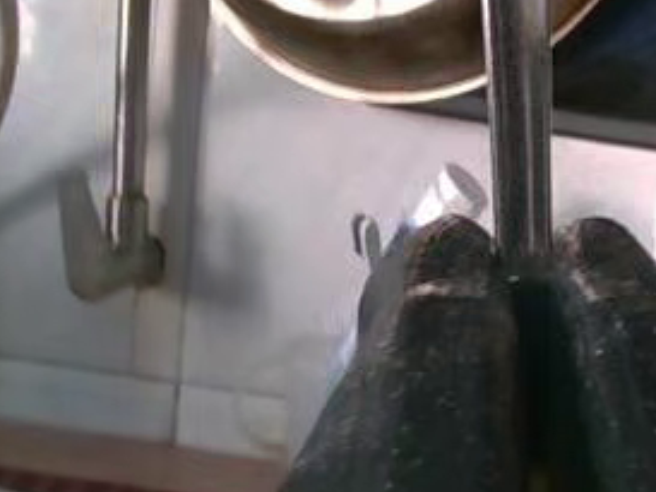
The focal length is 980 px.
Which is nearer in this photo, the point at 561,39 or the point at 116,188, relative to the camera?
the point at 561,39

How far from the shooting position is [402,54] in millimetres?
460

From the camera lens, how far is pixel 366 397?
0.223 ft

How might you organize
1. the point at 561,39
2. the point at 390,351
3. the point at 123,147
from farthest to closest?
1. the point at 123,147
2. the point at 561,39
3. the point at 390,351

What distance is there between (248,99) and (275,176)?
0.045 m

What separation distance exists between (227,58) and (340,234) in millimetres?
115

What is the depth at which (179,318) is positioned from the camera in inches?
22.33

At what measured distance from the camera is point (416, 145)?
52.3 centimetres

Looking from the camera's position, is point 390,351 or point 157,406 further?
point 157,406

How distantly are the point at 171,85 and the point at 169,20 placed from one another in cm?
3.6

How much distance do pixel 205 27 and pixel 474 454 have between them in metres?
0.502

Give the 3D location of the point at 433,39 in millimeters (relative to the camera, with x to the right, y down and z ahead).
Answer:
(50, -97, 450)

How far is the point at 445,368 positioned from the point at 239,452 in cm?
51.3

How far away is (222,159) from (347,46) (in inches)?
4.59

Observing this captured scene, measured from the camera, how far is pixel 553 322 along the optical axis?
0.082 m

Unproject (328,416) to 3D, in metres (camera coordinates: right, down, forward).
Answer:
(0.000, 0.012, 0.071)

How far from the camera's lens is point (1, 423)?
58.6 centimetres

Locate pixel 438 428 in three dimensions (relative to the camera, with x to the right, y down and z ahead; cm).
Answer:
(0.7, 1.2, 6.3)

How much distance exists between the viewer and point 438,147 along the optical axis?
20.48 inches

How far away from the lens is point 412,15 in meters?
0.438

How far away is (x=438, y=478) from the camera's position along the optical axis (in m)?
0.059

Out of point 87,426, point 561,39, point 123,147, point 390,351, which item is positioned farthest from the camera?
point 87,426
